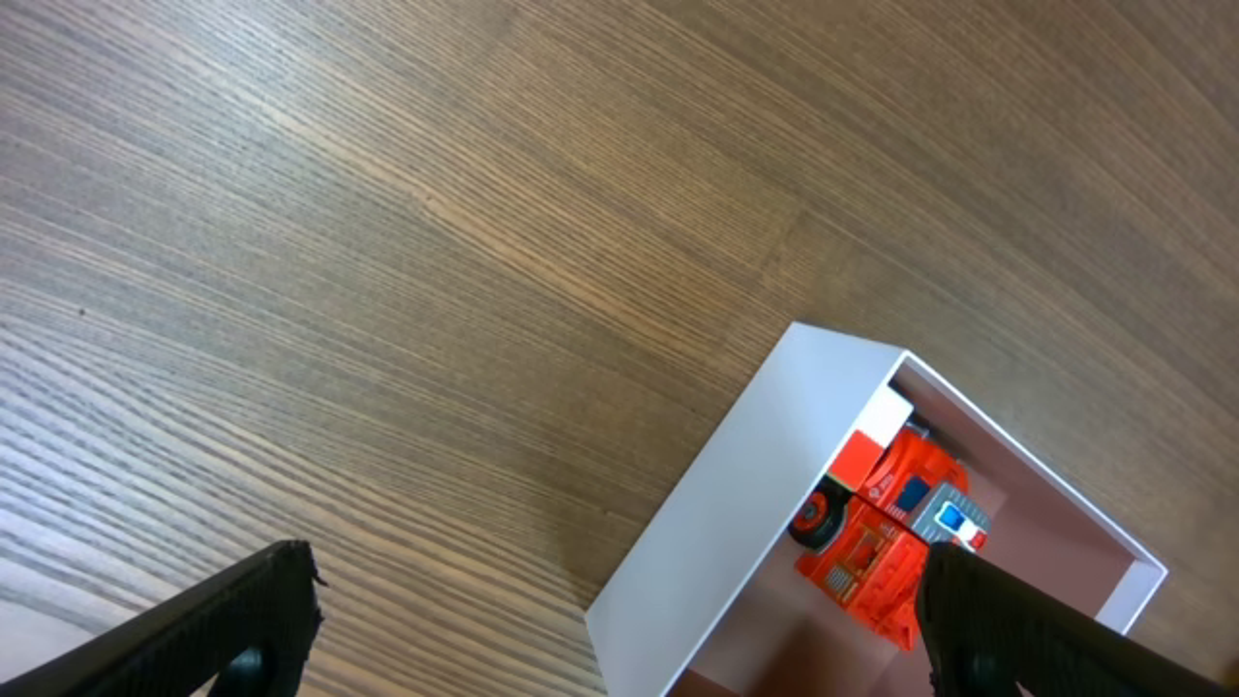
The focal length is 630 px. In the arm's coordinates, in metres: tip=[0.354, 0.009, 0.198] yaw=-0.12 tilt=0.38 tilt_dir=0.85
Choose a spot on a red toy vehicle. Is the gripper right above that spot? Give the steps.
Red toy vehicle: at (866, 529)
Going straight down, the gripper lands at: (521, 358)
Error right in the image ≈ 0.160 m
Error up in the image ≈ -0.080 m
Image right, in the arm's axes = (cos(yaw), sin(yaw)) = (cos(-0.12), sin(-0.12)) = (0.993, -0.120)
Image up, in the arm's axes = (-sin(yaw), cos(yaw)) = (0.120, 0.993)
Move = error right × image right + error up × image up = 0.160 × (0.993, -0.120) + (-0.080) × (0.120, 0.993) = (0.149, -0.099) m
Goal = tip + move = (0.354, 0.009) + (0.149, -0.099) = (0.503, -0.090) m
Length of the move = √(0.149² + (-0.099)²) = 0.179 m
Lined up (within 0.02 m)? 0.179 ≥ 0.02, so no
